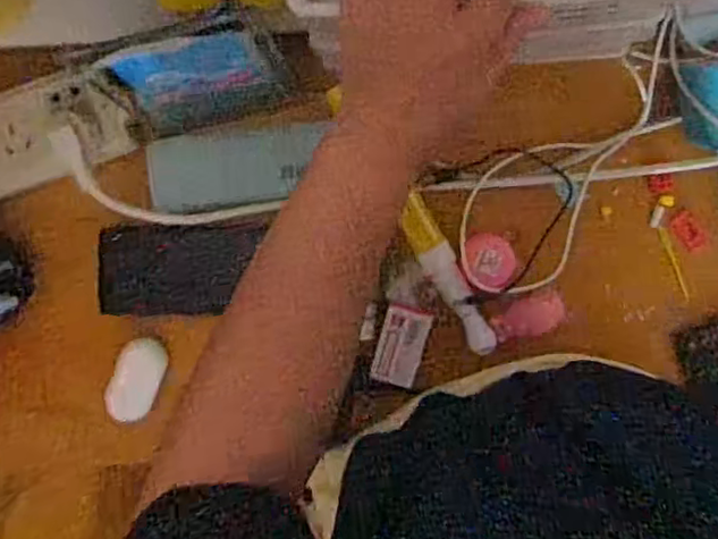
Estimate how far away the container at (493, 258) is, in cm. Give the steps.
Opposite edges: (490, 232), (490, 292)
Physical span ≈ 5.0 cm
Span in pixels = 292 − 232 = 60 px
Focal length ≈ 710 px
Depth = focal length × physical span ÷ span in pixels = 710 × 5.0 ÷ 60 = 59.2 cm
